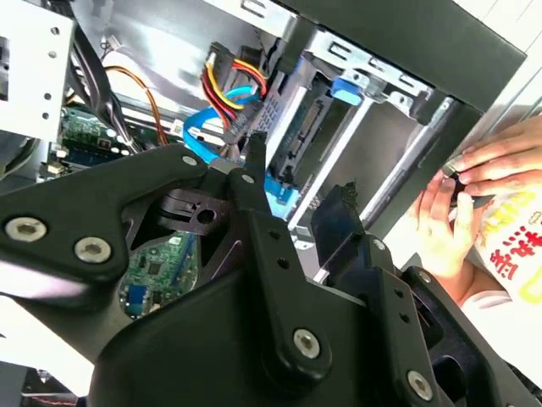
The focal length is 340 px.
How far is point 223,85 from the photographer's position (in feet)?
0.657

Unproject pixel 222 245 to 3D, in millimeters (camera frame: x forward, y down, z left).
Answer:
(103, 13, 14)

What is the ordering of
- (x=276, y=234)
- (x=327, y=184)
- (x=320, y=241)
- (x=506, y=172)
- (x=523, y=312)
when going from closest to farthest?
(x=276, y=234) → (x=320, y=241) → (x=327, y=184) → (x=506, y=172) → (x=523, y=312)

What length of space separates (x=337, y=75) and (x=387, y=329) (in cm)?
14.5

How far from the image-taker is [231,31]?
11.81 inches

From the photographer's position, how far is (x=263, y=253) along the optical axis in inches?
3.17

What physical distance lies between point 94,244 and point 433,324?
100 millimetres

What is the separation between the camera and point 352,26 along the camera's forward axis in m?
0.156

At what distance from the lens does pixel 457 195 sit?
0.436m

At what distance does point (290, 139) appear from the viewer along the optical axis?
216 mm

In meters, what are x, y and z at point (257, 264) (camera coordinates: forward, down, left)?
(0.078, 0.015, 0.003)

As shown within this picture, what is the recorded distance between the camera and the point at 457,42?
0.562 feet

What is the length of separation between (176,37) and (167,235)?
9.85 inches

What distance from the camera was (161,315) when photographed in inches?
2.47

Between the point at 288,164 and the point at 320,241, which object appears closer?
the point at 320,241

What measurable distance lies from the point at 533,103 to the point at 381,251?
0.455 metres

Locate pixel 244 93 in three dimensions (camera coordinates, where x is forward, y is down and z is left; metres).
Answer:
(0.264, -0.085, 0.020)

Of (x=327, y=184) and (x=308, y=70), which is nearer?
(x=308, y=70)

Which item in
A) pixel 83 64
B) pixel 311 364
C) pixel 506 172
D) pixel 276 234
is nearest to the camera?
pixel 311 364

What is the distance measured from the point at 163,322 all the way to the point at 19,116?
5.97 inches

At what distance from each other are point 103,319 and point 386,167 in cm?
23.2

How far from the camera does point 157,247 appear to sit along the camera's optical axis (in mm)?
414
